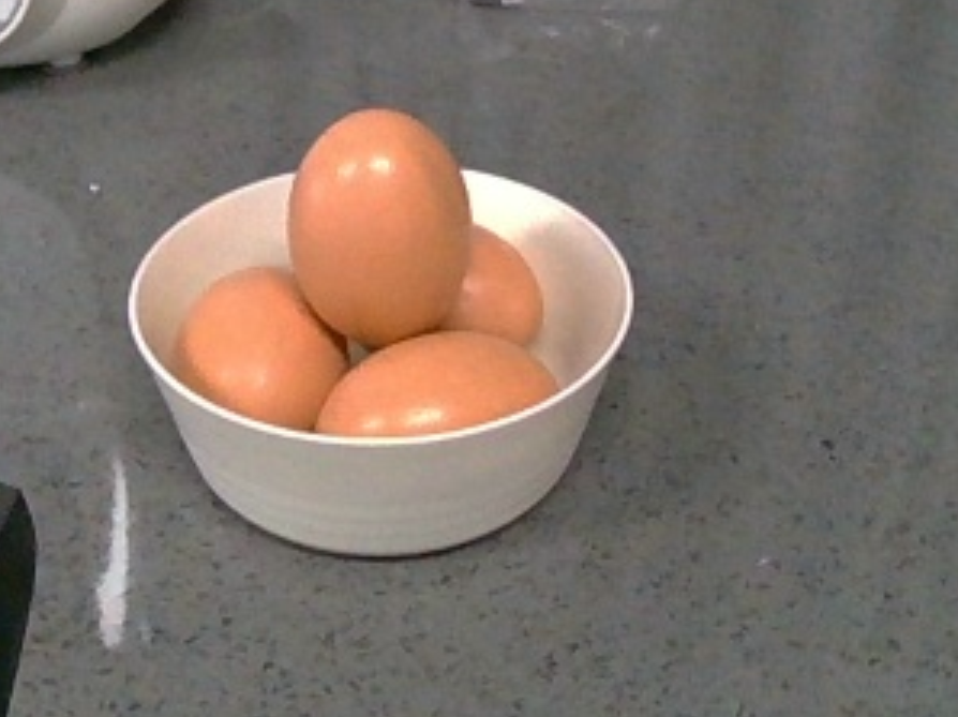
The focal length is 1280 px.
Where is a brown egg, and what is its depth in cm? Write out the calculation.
Position in the image: (380, 207)
Edges: (379, 110), (379, 345)
Span in pixels = 345 - 110 = 235 px
Real span ≈ 5.3 cm
Depth = focal length · real span / span in pixels = 1280 · 5.3 / 235 = 28.9 cm
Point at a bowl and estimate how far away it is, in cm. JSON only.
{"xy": [316, 490], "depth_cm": 26.9}
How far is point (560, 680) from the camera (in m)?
0.260
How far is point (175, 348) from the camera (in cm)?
30.4
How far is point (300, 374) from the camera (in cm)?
29.2
